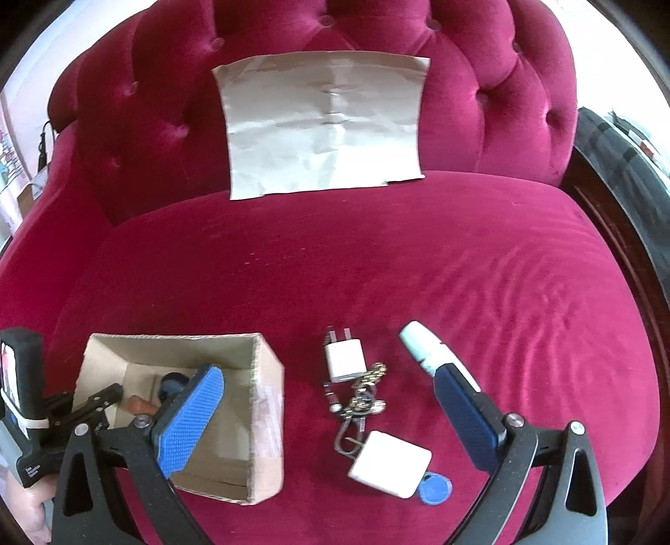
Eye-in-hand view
Which is more close to camera, the cardboard box @ column 268, row 424 or point column 292, row 390? cardboard box @ column 268, row 424
Which is more close to camera, point column 122, row 255 or the keychain @ column 362, row 403? keychain @ column 362, row 403
Which is more close to camera, point column 430, row 132 or point column 336, row 503? point column 336, row 503
Which is more close to camera, point column 228, row 193 or point column 444, row 318? point column 444, row 318
